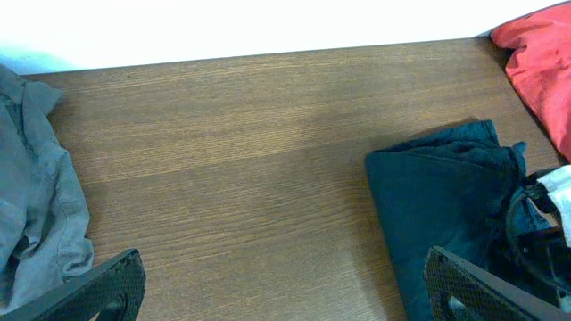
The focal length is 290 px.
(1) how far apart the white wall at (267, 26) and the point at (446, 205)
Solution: Roughly 0.319 m
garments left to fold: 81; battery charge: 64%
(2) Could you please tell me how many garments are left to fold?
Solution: 81 garments
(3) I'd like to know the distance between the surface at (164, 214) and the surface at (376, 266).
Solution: Roughly 0.256 m
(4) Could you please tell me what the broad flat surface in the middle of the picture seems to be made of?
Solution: It seems to be made of wood.
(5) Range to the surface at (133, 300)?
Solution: Roughly 0.089 m
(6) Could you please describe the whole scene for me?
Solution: A brown wooden surface fills most of the view, with a plain white area behind it. A grey-blue cloth lies on the left, a dark navy cloth on the right, and some red fabric in the top right corner. Dark gripper parts show at the lower left and lower right.
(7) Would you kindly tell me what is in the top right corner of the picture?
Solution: It is a piece of red fabric.
